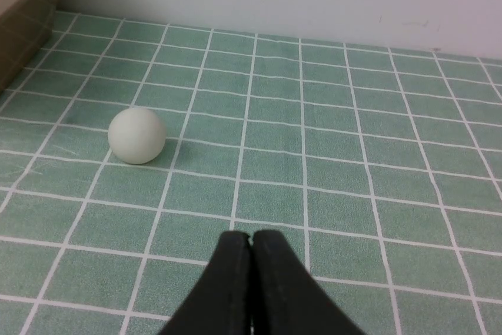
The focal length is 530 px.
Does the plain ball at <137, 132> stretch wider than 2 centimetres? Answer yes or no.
Yes.

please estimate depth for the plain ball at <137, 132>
About 36.3 centimetres.

